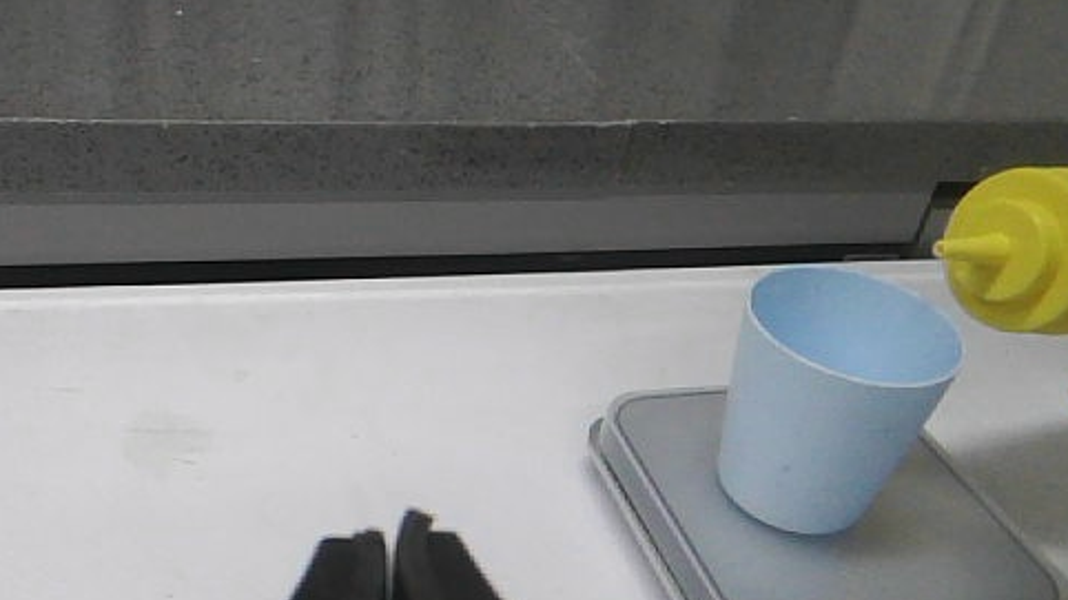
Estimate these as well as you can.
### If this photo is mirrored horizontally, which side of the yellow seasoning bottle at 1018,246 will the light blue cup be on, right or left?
right

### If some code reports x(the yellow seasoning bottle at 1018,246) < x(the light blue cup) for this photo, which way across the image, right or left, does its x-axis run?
left

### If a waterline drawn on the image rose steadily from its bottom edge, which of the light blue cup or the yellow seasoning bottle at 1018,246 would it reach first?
the light blue cup

